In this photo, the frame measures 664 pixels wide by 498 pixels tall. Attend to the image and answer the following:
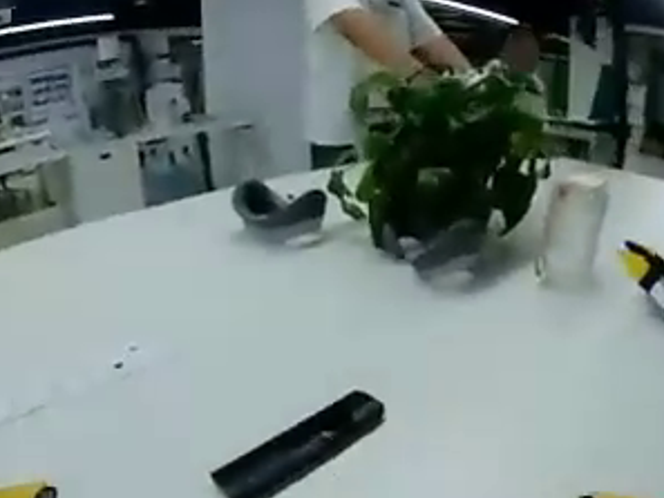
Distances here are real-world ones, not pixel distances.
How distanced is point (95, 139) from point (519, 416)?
2.541 metres

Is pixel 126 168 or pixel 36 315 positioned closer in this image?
pixel 36 315

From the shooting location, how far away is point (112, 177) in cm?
223.7

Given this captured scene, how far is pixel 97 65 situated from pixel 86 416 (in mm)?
4379

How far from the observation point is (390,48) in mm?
1154

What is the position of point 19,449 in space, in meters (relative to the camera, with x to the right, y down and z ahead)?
(-0.268, 0.173, 0.314)

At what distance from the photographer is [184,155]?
255.8cm

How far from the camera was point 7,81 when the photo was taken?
3.354 m

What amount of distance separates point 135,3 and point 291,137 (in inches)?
109.13

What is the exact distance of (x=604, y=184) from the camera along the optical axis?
54.2 centimetres

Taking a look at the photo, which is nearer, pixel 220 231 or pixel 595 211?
pixel 595 211

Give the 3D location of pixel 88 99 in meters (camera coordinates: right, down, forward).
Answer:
(-1.559, -0.970, 2.640)

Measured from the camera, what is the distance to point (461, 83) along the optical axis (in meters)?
0.650

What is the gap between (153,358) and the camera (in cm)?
45.8

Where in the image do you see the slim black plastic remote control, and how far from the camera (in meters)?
[298,449], 0.329 meters

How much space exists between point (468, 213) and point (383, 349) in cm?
24.8

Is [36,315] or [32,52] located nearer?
[36,315]

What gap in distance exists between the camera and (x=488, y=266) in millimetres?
653
